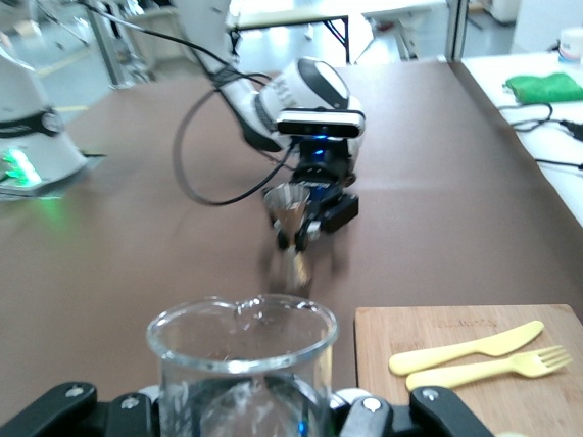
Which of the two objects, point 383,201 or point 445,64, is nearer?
point 383,201

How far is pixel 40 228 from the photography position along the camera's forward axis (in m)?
0.72

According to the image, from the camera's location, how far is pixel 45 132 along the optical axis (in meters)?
0.81

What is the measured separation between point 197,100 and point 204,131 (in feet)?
0.83

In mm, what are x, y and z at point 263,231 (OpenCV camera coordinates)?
(-45, 21, 641)

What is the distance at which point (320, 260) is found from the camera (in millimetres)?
569

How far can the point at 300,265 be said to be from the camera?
0.52 meters

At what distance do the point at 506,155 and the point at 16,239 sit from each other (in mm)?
917

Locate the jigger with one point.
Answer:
(288, 210)

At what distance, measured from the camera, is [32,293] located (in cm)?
57.8

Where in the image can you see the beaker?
(240, 372)

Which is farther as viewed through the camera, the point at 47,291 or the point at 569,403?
the point at 47,291

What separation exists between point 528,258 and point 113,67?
4.672ft

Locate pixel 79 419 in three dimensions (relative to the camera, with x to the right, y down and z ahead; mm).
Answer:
(-58, 55, 105)

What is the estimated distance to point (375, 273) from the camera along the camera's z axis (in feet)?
1.76

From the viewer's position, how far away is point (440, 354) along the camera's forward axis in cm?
39.8

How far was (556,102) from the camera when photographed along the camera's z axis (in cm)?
91.4

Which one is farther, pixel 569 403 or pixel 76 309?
pixel 76 309

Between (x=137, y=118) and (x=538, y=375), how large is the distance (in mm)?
1111
